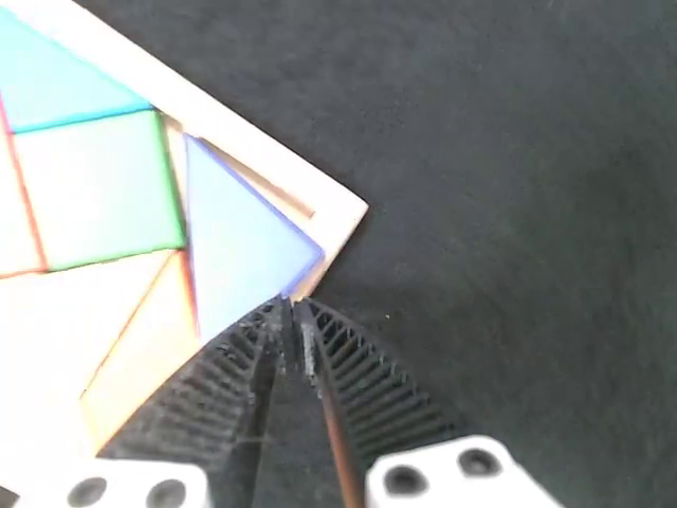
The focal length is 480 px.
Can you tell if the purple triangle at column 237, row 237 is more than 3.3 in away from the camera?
Yes
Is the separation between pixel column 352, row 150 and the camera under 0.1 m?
No
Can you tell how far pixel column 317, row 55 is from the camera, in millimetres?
134 mm
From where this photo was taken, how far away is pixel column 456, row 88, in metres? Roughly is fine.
0.14 m
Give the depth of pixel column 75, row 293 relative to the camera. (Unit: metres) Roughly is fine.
0.13 m
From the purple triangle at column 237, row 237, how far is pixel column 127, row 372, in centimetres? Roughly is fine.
5 cm
